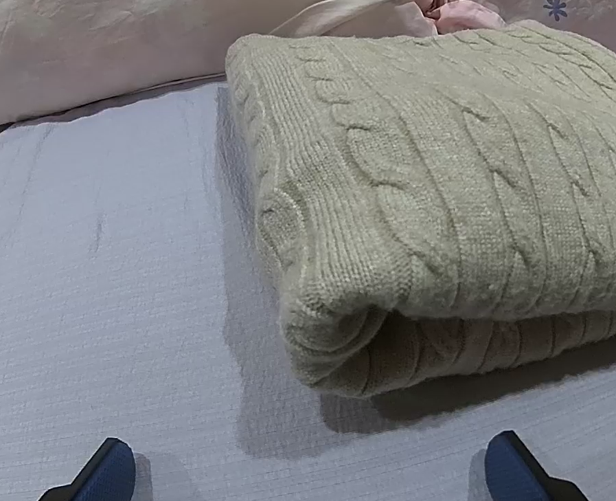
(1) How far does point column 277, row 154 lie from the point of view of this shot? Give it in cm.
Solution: 10.3 centimeters
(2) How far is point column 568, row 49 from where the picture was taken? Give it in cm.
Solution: 18.2 centimeters
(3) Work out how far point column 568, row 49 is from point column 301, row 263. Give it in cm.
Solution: 21.0 centimeters
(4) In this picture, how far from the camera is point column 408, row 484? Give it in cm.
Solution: 9.7 centimeters
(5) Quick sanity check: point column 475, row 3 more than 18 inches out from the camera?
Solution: no
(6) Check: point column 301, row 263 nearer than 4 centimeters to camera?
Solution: no
